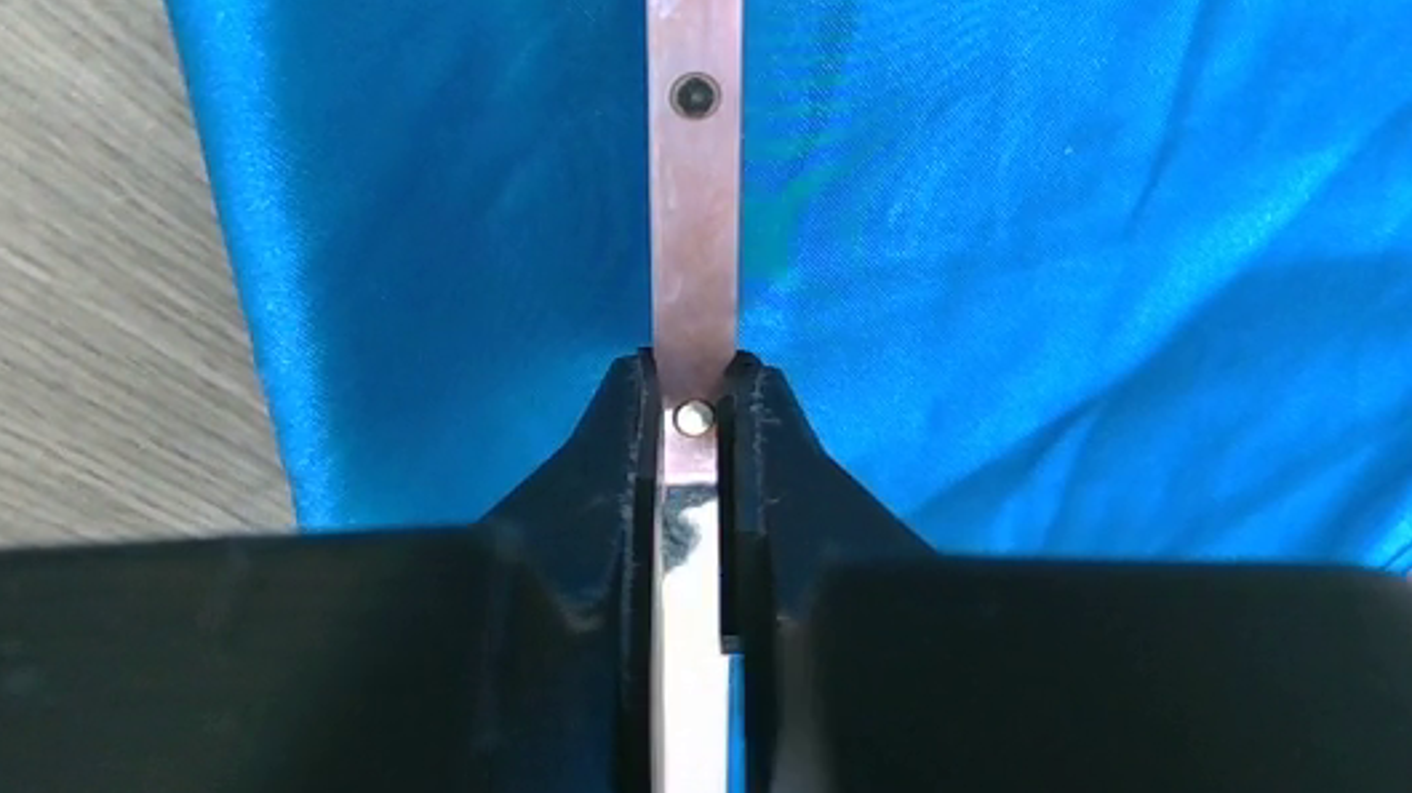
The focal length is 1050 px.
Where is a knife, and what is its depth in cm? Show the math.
Pixel: (695, 28)
Edges: (652, 267), (738, 267)
Size in the image = 738 - 652 = 86 px
True size: about 1.1 cm
Depth = focal length * true size / size in the image = 1050 * 1.1 / 86 = 13.4 cm
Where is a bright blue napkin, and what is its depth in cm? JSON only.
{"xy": [1154, 28], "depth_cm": 16.6}
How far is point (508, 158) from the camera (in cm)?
13.9
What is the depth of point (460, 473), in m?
0.157
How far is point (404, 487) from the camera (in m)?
0.154
